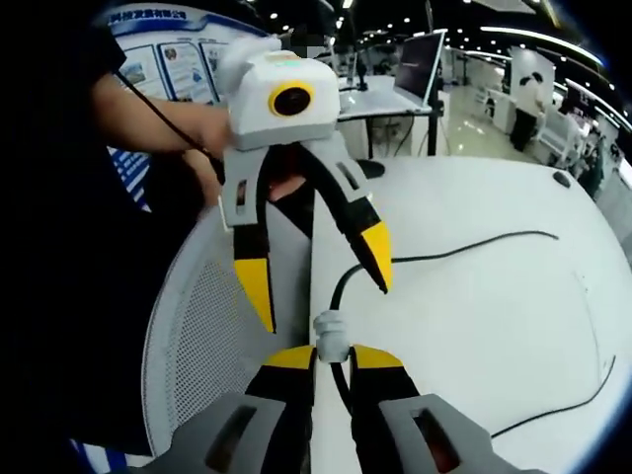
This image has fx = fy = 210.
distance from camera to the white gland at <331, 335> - 0.113 m
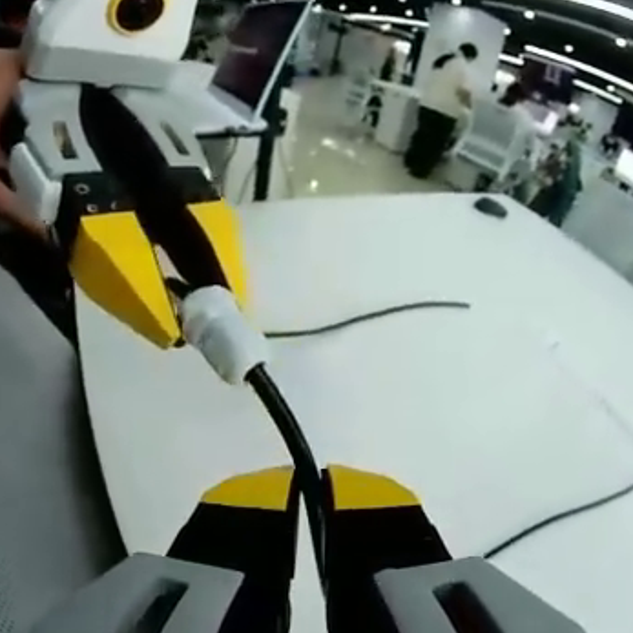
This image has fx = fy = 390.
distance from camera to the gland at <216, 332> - 0.121 m
